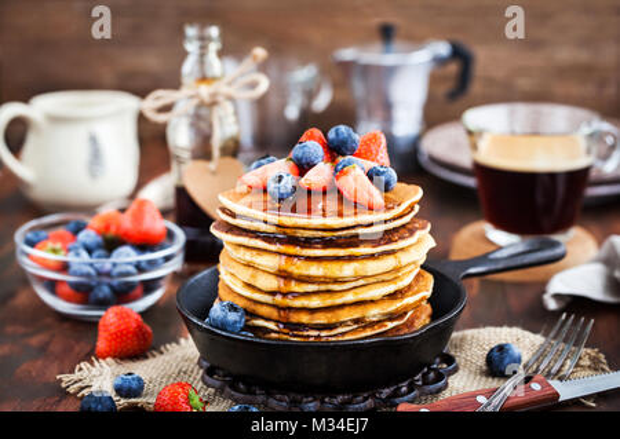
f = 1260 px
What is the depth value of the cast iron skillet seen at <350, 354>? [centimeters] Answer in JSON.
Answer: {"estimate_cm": 60.4}
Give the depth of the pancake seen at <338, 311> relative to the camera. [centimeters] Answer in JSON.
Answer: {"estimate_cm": 62.4}
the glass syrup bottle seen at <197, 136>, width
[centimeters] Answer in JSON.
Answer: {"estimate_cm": 4.8}
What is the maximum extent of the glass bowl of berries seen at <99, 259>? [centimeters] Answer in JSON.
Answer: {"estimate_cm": 9.7}
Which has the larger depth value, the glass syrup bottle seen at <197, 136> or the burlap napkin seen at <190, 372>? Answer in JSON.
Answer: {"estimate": "glass syrup bottle"}
